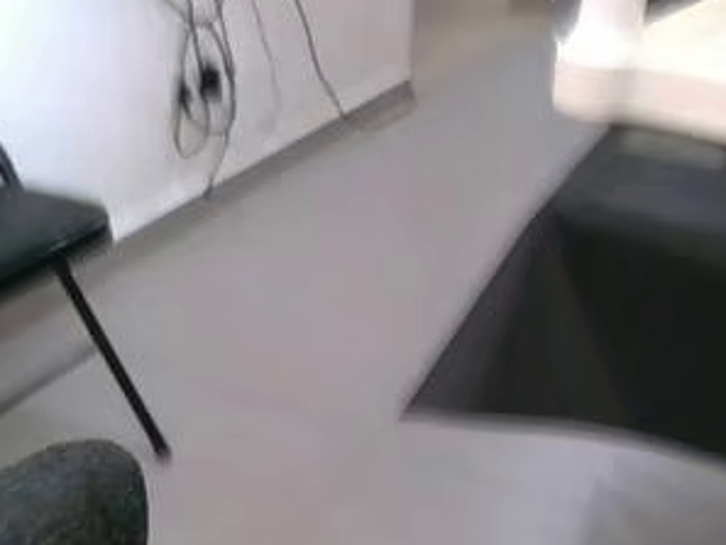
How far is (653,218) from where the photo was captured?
0.485 meters

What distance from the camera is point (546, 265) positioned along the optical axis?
0.508 meters

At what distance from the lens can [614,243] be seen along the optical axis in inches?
19.28

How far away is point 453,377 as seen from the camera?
52.4cm

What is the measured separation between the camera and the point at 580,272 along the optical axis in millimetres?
502

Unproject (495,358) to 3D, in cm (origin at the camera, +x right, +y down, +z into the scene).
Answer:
(7.0, 4.6, 52.4)

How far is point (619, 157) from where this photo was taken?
55.3cm

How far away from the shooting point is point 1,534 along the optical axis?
0.075 meters

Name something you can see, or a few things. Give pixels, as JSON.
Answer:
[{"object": "black folding chair", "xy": [1, 243]}]

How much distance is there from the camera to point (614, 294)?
0.499m
